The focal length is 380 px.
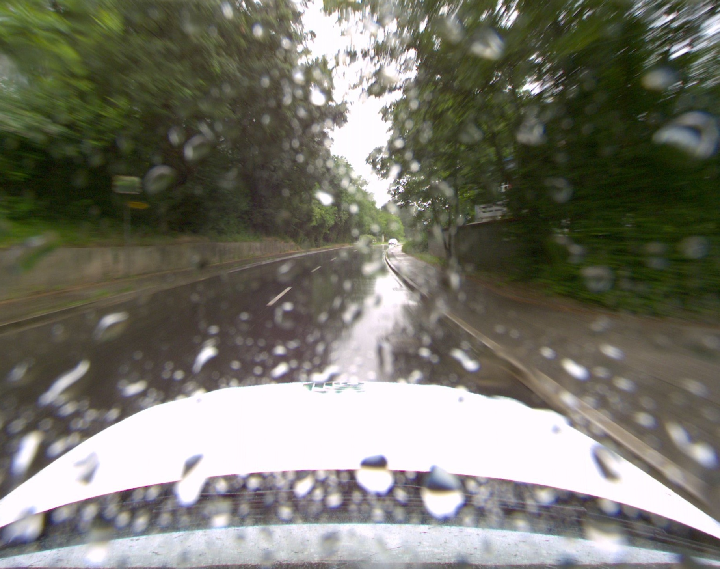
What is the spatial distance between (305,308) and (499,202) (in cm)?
666

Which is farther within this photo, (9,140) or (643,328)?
(9,140)

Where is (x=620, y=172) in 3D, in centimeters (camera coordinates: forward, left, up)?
(764, -499, 216)

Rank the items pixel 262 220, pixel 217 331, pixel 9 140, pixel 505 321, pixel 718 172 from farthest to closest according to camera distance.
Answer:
pixel 262 220 > pixel 9 140 > pixel 718 172 > pixel 505 321 > pixel 217 331

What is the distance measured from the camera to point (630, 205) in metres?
7.92

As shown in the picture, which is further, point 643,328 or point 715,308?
point 715,308

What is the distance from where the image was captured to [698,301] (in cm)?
790

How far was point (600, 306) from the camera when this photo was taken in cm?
806

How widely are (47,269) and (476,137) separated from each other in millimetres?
11560

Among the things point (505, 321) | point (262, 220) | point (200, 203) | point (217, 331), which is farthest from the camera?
point (262, 220)

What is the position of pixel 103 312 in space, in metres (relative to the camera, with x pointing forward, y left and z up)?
(7.69, 5.38, -0.58)

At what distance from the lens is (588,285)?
8571 mm

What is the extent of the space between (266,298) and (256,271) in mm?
19696

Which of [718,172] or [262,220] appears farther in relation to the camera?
[262,220]

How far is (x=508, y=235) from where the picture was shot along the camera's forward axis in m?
10.6

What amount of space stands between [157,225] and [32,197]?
6.03 meters

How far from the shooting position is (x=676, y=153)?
23.8 feet

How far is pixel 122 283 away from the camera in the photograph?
11045 mm

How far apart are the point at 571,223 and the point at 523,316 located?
3303mm

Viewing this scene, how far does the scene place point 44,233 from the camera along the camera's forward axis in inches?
359

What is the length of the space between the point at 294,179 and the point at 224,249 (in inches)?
613

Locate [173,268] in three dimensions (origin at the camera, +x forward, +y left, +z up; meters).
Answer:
(15.94, 8.09, 0.69)

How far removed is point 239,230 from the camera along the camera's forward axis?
2674 cm
